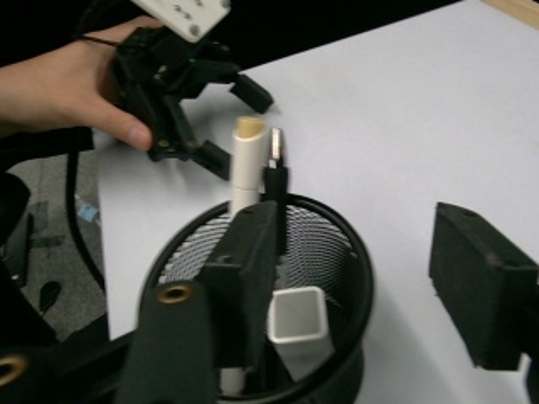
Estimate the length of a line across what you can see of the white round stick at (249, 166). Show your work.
Real span ≈ 1.3 cm
Edge pixels: (231, 165), (263, 168)
Span in pixels = √((263 − 231)² + (168 − 165)²) = 32 px
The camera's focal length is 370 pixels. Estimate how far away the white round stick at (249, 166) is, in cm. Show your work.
Depth = focal length × real span ÷ span in pixels = 370 × 1.3 ÷ 32 = 15.0 cm
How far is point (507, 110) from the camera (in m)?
0.344
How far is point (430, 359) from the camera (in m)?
0.207
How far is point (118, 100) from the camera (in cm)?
29.4
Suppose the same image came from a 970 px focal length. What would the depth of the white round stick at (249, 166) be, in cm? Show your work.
Depth = focal length × real span ÷ span in pixels = 970 × 1.3 ÷ 32 = 39.4 cm
